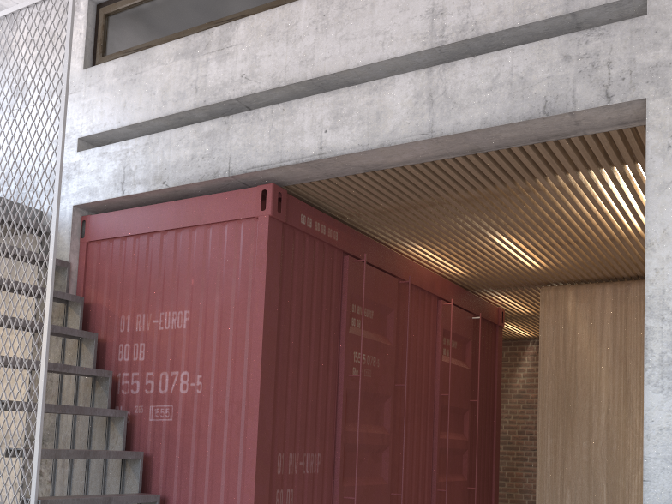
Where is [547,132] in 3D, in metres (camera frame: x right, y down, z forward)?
(1.20, -0.67, 4.45)

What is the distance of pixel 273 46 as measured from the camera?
543 centimetres

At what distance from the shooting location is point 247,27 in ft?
18.4

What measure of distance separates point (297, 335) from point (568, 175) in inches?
84.8

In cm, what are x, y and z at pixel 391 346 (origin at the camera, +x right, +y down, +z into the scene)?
(49, 83, 660)

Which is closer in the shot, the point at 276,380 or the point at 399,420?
the point at 276,380

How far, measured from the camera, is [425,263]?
7506 millimetres

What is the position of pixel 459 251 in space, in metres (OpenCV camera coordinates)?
(1.15, 0.00, 7.05)

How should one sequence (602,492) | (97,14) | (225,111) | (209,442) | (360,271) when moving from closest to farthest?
(209,442) < (225,111) < (360,271) < (97,14) < (602,492)

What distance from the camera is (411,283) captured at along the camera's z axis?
23.3 ft

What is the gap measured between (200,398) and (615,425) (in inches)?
170

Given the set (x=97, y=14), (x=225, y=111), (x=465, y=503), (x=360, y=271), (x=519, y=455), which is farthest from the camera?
(x=519, y=455)

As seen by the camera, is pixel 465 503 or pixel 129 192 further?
pixel 465 503

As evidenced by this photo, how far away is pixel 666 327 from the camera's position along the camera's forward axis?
364cm

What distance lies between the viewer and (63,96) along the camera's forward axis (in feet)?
16.0

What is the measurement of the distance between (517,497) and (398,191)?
767 cm

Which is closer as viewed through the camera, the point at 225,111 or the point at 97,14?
the point at 225,111

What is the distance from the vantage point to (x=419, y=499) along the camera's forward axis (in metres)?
6.93

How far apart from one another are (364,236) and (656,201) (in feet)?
9.53

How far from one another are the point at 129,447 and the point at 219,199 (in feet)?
6.39

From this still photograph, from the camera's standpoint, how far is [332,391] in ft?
18.9

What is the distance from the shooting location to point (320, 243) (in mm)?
5822

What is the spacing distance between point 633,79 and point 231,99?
8.88 ft
